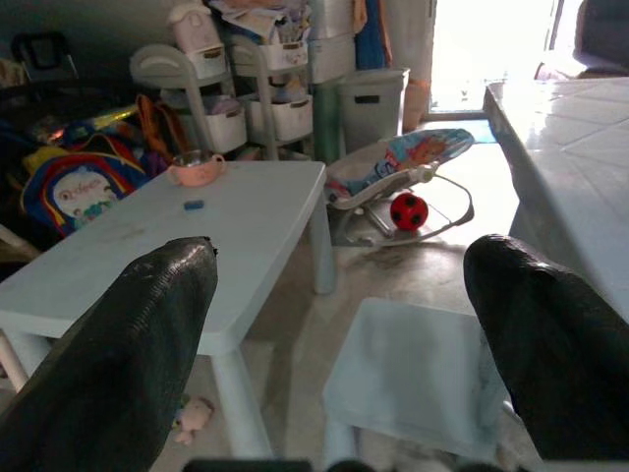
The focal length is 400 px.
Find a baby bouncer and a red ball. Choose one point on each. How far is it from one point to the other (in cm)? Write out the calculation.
Baby bouncer: pixel (403, 177), depth ≈ 137.8 cm
Red ball: pixel (410, 210), depth ≈ 143.4 cm
Gap in the image plane ≈ 11.8 cm
Depth gap = 143.4 − 137.8 = 5.6 cm
Total distance = √(gap in the image plane² + depth gap²) = √(11.8² + 5.6²) = 13.1 cm
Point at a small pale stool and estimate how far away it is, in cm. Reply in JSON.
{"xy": [413, 378], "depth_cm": 67.0}
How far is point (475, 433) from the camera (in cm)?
58.5
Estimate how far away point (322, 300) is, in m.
1.236
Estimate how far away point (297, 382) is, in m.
0.997
